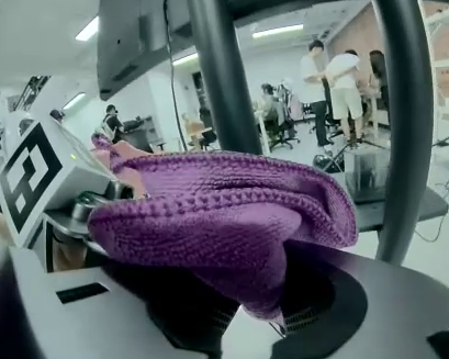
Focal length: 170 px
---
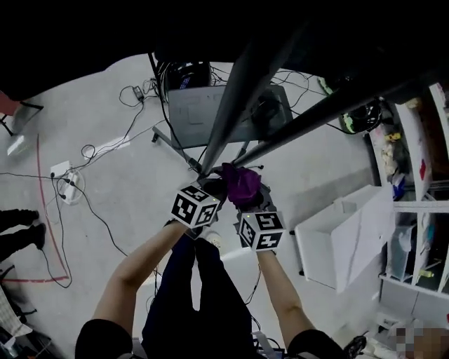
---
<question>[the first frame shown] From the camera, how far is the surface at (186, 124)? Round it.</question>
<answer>Approx. 1.86m.</answer>
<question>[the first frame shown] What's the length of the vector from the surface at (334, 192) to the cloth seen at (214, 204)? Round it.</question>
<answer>Approx. 0.07m.</answer>
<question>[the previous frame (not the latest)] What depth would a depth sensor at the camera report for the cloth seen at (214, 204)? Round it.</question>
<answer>Approx. 0.07m.</answer>
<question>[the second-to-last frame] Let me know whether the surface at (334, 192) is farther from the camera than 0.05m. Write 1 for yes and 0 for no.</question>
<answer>1</answer>
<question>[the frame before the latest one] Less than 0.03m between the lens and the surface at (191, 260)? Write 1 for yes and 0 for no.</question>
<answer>0</answer>
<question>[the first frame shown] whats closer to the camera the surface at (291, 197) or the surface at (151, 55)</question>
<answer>The surface at (291, 197).</answer>
